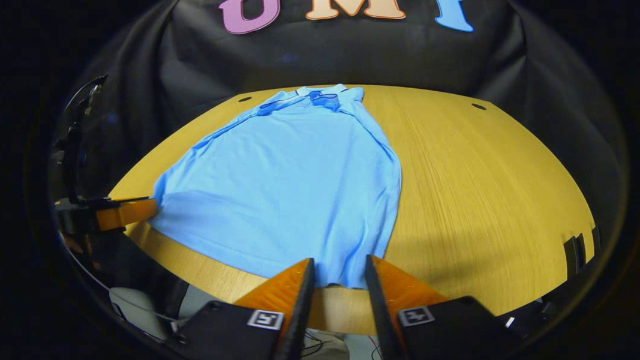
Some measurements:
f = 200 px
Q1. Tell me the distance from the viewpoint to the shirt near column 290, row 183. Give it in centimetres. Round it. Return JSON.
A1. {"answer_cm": 24}

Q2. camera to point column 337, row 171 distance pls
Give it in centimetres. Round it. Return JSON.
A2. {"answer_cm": 25}

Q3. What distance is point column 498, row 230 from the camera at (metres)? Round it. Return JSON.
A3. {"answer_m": 0.13}

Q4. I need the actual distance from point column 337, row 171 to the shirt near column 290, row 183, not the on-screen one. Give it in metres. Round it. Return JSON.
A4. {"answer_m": 0.06}

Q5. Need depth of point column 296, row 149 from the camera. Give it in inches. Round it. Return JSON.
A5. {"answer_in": 12}

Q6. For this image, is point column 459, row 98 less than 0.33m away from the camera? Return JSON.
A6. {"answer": false}

